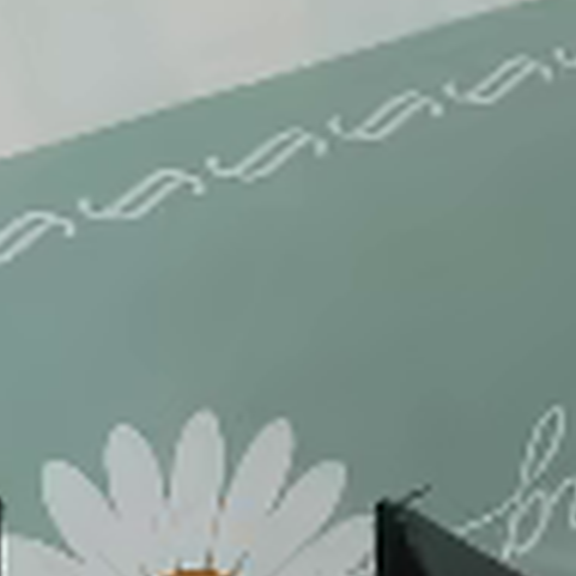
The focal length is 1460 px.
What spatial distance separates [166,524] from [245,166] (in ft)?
0.30

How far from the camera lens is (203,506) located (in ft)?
1.21

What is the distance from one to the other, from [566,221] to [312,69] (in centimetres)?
8.7

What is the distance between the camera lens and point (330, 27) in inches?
14.68

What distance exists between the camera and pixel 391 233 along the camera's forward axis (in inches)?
15.15

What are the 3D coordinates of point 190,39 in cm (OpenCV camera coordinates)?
(-2.4, -6.1, 35.8)

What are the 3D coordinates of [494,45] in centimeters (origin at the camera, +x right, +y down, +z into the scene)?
(5.5, -6.4, 39.2)

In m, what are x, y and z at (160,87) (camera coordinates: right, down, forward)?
(-0.031, -0.049, 0.356)

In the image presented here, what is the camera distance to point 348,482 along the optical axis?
1.268 feet

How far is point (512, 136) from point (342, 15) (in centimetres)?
5.9

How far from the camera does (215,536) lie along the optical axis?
37.2 cm

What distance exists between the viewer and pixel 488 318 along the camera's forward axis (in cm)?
39.9

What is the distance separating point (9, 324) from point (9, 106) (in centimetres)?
5.2

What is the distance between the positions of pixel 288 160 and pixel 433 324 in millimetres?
61

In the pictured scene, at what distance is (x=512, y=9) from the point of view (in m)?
0.39

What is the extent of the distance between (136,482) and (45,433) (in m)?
0.03

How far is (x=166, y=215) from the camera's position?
35.9 centimetres

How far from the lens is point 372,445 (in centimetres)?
38.8
